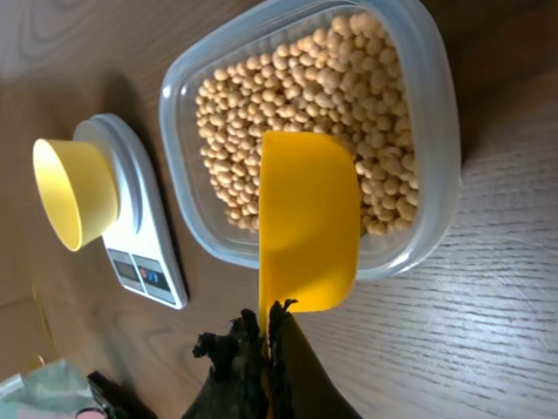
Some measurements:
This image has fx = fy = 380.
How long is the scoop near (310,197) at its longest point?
5.8 cm
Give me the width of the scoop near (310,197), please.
3.1 cm
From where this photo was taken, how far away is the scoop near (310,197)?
11.4 cm
